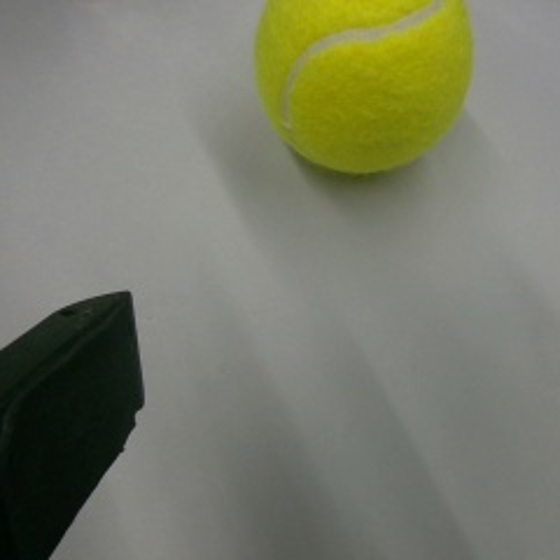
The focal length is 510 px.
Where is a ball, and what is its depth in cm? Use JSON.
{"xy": [365, 80], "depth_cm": 12.8}
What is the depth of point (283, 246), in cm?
16.5
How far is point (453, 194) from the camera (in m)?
0.180
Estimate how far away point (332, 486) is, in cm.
13.9
